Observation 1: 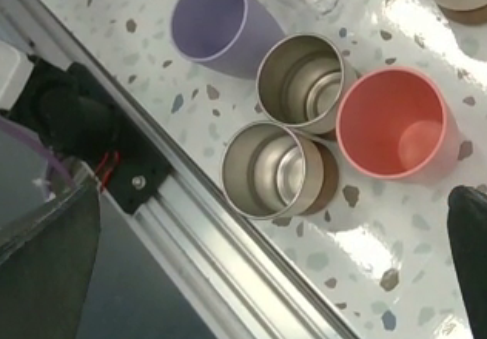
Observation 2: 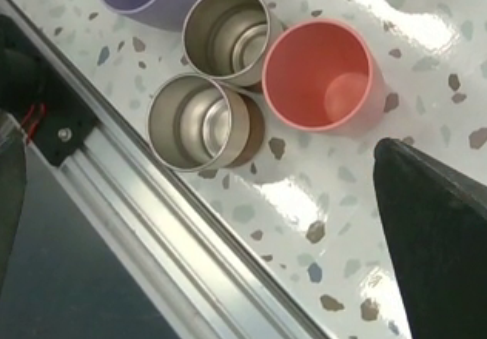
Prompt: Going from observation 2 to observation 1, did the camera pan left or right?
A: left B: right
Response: A

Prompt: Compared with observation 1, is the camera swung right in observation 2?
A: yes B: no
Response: A

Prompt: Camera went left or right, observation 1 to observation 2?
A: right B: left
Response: A

